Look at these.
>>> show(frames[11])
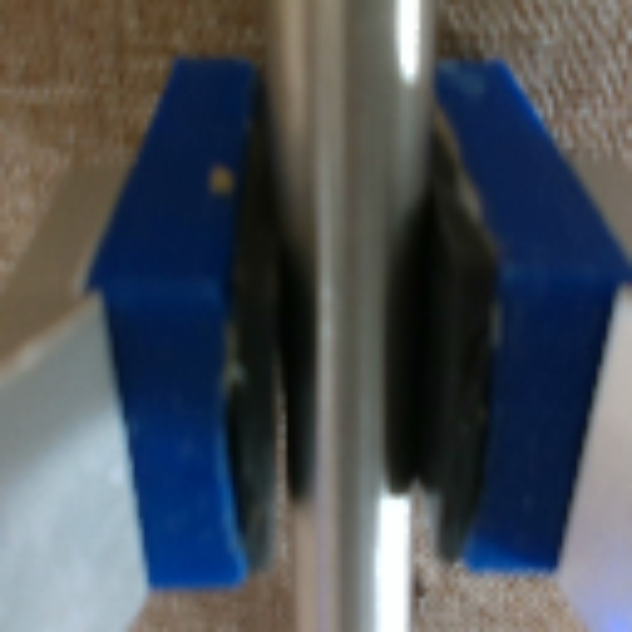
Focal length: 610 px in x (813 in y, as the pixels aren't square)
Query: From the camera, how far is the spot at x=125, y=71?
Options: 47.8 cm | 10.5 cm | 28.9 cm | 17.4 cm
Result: 17.4 cm
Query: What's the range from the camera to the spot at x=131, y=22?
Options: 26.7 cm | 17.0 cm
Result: 17.0 cm
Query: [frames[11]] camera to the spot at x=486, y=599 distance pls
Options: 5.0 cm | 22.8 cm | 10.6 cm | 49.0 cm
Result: 22.8 cm
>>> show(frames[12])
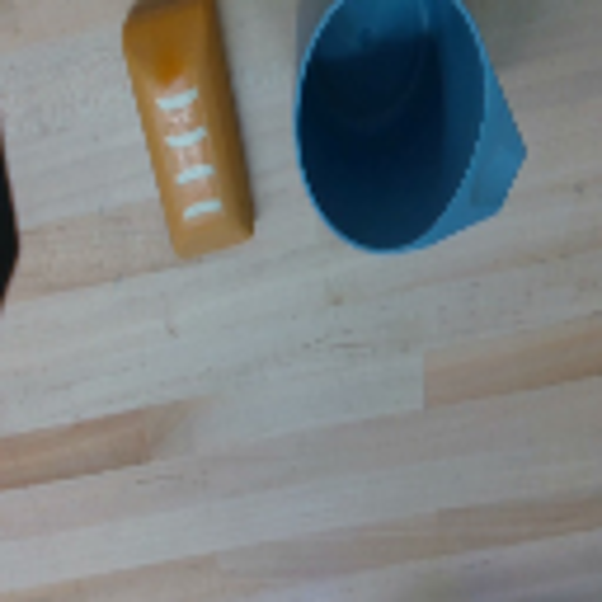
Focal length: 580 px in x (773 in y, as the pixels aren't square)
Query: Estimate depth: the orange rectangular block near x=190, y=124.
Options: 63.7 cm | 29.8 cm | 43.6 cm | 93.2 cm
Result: 29.8 cm
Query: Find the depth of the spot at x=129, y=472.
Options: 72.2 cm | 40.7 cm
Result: 40.7 cm
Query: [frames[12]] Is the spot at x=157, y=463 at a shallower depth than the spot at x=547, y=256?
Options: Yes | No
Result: No
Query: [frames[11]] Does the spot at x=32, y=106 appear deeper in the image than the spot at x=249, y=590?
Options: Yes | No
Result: No
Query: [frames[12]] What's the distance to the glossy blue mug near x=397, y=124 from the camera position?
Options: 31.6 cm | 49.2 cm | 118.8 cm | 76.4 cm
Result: 31.6 cm
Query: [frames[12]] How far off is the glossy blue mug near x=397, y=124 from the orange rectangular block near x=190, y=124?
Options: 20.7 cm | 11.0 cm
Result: 11.0 cm
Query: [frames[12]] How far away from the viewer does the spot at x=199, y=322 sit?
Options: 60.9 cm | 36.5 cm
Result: 36.5 cm
